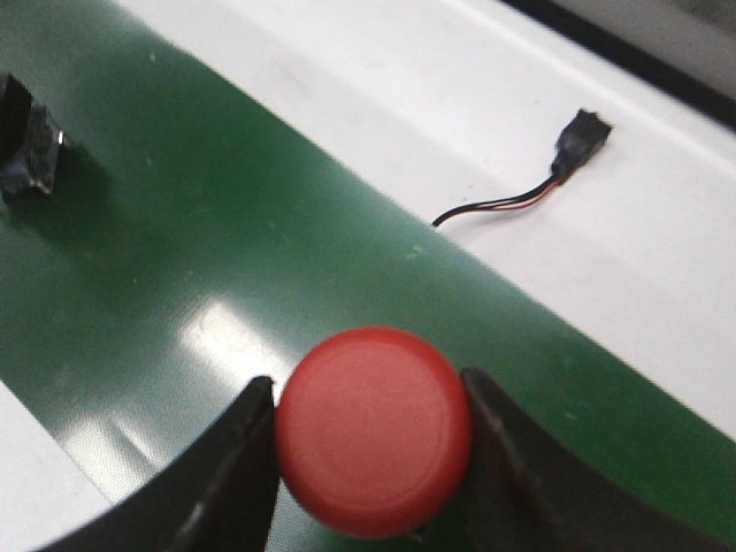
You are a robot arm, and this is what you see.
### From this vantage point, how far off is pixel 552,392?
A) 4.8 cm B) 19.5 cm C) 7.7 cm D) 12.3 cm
B

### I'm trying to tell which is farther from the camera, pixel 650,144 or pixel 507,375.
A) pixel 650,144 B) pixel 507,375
A

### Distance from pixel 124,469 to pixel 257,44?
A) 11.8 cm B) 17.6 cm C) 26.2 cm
C

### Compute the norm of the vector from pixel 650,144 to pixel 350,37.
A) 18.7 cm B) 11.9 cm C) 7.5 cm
A

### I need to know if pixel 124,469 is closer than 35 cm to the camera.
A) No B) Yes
B

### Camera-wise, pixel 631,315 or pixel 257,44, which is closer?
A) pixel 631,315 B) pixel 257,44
A

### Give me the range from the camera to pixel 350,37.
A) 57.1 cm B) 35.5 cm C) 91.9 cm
B

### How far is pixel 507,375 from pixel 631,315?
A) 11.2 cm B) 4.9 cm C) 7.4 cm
A

